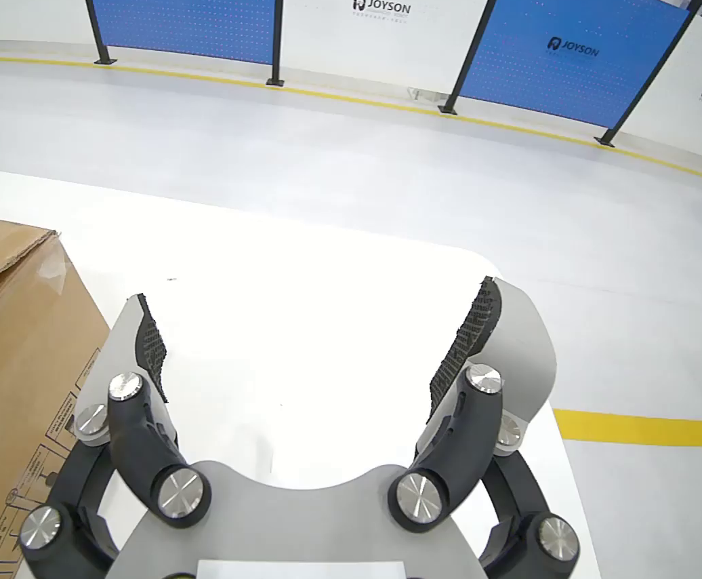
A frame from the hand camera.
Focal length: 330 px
Which is nearer to us in this shot, the surface at (318, 170) or the surface at (475, 96)? Use a full sentence.
Answer: In the comparison between the surface at (318, 170) and the surface at (475, 96), the closer to the camera is the surface at (318, 170).
Which is nearer to us in this shot, the surface at (408, 46) or the surface at (475, 238)? Use a full sentence.
Answer: In the comparison between the surface at (408, 46) and the surface at (475, 238), the closer to the camera is the surface at (475, 238).
Which is nearer to us in this shot, the surface at (410, 190) or the surface at (536, 276)? Use a full sentence.
Answer: In the comparison between the surface at (410, 190) and the surface at (536, 276), the closer to the camera is the surface at (536, 276).
How far is the surface at (318, 47) from where the picture was taken (meters)? Roughly is fine. Use a full sentence.
Answer: The photo places the surface at (318, 47) at a depth of 2.4 metres.
How far do you reckon the surface at (410, 190) is from the surface at (536, 276) (meters)? Roughly is fine. Use a full sentence.
Answer: The distance separating the surface at (410, 190) and the surface at (536, 276) is roughly 0.8 metres.
